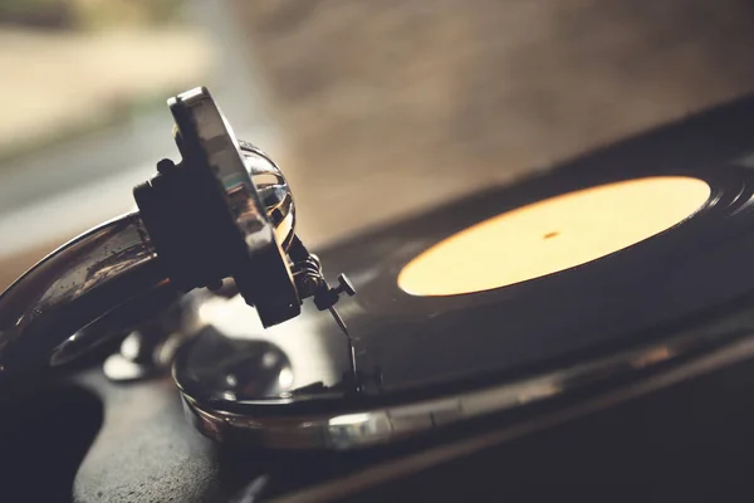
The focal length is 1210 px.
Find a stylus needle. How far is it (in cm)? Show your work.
Pixel: (349, 341)
Endpoints: (333, 306), (357, 390)
Size in pixels = sqrt((357 - 333)^2 + (390 - 306)^2) = 87 px
Real size: about 1.6 cm
Depth = focal length * real size / size in pixels = 1210 * 1.6 / 87 = 22.3 cm
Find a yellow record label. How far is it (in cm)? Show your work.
Pixel: (552, 234)
Endpoints: (398, 284), (708, 186)
Size in pixels = sqrt((708 - 398)^2 + (284 - 186)^2) = 325 px
Real size: about 7.7 cm
Depth = focal length * real size / size in pixels = 1210 * 7.7 / 325 = 28.7 cm
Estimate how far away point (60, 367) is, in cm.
32.6
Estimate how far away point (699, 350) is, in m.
0.19
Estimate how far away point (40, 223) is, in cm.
37.2
